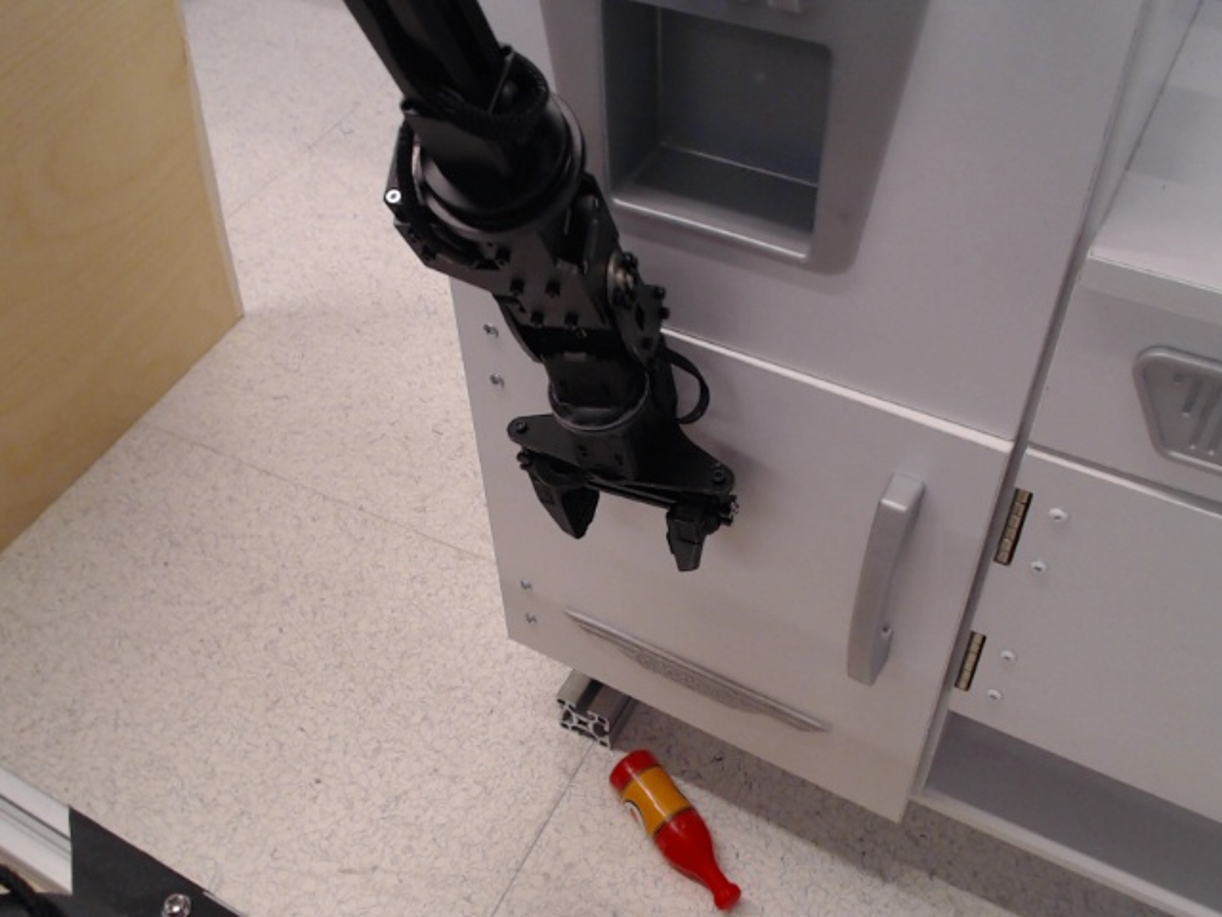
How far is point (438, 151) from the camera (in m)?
0.30
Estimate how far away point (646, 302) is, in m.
0.43
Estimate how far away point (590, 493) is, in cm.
55.0
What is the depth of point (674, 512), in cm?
48.9
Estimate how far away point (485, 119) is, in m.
0.29
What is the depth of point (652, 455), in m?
0.49
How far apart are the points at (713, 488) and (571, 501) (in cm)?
8.2
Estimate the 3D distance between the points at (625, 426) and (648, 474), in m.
0.04
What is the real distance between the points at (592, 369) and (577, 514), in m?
0.13
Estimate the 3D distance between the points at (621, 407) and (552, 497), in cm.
8.9
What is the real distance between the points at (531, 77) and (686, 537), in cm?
24.5
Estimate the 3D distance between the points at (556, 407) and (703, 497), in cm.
7.7
